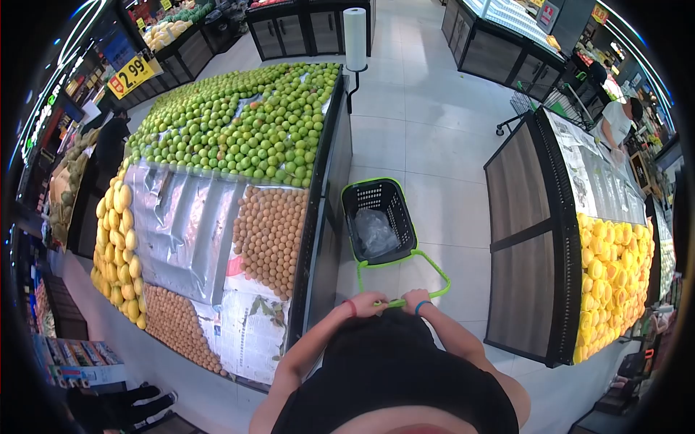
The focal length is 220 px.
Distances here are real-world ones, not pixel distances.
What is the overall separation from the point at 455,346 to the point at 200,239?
855 millimetres

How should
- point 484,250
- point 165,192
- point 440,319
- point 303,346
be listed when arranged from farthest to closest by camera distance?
point 484,250 > point 165,192 > point 440,319 > point 303,346

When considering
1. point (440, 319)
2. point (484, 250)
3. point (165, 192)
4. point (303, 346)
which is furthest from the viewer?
point (484, 250)

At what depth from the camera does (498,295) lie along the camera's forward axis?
137.8 cm

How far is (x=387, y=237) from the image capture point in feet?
4.737

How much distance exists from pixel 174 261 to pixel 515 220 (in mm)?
1940

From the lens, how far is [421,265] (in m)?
1.631

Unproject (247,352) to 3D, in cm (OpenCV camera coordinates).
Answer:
(-35.1, 45.6, 61.7)

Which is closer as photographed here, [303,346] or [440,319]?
[303,346]

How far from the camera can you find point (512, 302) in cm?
116.3

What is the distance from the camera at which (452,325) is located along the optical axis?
52.1 centimetres

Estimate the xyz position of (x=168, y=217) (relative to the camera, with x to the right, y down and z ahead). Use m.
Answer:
(-0.662, -0.012, 0.628)

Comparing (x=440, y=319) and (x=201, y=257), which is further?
(x=201, y=257)

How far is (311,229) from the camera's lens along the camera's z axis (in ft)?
2.704

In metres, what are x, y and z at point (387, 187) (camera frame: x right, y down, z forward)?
(0.257, -0.217, 1.463)

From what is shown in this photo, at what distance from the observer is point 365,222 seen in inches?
60.71

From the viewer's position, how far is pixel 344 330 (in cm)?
69.7

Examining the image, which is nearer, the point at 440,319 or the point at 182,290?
the point at 440,319

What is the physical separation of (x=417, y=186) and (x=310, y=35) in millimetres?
2499

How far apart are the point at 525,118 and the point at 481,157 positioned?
2.623 feet

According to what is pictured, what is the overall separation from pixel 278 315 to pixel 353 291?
0.945 m

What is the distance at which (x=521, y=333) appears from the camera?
38.82 inches

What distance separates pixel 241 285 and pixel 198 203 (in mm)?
338
